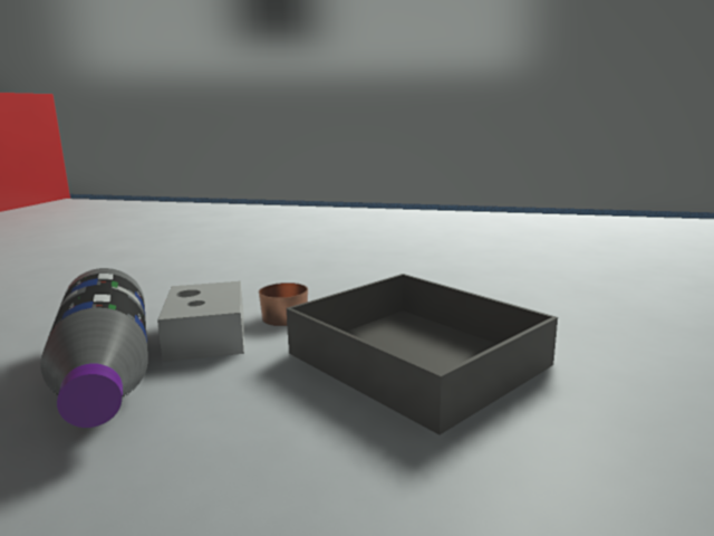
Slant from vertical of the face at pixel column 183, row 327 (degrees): 0
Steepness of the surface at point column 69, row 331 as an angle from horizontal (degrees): 34
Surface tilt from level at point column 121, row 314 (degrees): 35
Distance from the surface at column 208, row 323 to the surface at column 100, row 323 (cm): 8.4
